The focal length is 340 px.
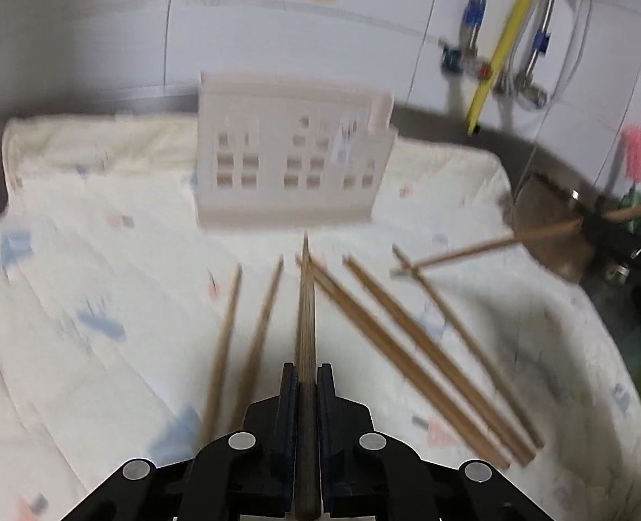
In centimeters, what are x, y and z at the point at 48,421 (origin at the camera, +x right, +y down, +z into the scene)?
(-17.1, 9.8, 14.6)

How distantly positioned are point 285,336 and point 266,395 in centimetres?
5.1

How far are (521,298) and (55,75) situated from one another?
1.998 feet

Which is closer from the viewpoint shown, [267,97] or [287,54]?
[267,97]

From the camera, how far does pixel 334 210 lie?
14.05 inches

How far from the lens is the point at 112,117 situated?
309 millimetres

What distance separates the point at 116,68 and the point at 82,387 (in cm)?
35.0

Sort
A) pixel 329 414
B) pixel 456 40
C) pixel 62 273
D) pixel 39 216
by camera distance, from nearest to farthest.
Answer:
pixel 329 414, pixel 62 273, pixel 39 216, pixel 456 40

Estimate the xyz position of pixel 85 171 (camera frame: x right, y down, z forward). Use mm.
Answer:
(-274, -111, 324)

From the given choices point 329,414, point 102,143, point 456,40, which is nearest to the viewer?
point 329,414

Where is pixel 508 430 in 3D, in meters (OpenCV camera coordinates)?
(0.140, 0.121, 0.201)

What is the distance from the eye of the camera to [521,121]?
1.738 feet

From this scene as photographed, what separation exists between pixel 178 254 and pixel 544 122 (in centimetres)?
68.4

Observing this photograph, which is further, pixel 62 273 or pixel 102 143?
pixel 102 143

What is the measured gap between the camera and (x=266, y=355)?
0.742ft

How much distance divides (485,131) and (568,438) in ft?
1.550

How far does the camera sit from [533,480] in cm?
17.3

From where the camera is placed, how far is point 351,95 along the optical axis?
0.271 metres

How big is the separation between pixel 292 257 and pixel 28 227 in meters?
0.283

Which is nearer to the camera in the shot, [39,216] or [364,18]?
[39,216]

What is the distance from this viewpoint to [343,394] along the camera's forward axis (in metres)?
0.214

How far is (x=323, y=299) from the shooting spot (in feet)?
0.911

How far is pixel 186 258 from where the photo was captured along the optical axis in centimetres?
28.6
